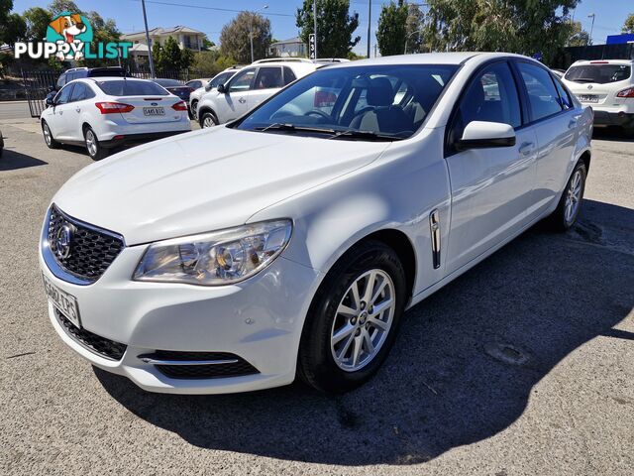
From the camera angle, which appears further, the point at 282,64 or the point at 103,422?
the point at 282,64

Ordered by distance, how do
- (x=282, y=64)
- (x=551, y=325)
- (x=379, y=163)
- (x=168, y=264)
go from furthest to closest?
(x=282, y=64)
(x=551, y=325)
(x=379, y=163)
(x=168, y=264)

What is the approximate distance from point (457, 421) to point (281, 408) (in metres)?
0.83

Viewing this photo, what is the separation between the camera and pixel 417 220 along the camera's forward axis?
2508mm

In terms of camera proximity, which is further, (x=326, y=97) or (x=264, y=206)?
(x=326, y=97)

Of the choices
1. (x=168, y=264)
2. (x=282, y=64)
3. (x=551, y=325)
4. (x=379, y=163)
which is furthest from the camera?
(x=282, y=64)

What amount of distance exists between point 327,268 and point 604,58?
2661 cm

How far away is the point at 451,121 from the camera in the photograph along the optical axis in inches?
112

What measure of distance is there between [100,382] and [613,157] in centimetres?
974

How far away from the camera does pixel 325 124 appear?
3.15 metres

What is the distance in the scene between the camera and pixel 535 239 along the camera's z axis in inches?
184

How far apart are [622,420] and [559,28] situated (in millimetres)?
23670

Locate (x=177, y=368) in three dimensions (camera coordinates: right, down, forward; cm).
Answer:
(-59, 55, 205)

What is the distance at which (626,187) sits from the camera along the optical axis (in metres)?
6.83

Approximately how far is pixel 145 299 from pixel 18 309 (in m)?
1.97

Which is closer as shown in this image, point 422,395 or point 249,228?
point 249,228

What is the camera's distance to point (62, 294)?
2217 millimetres

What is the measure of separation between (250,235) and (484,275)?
2498mm

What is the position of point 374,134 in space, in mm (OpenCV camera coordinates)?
(339, -605, 2840)

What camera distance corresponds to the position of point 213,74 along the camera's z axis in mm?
47969

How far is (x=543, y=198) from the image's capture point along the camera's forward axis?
13.3 ft

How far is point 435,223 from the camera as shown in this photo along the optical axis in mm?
2645

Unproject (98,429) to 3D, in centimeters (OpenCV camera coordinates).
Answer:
(-101, 88, 223)
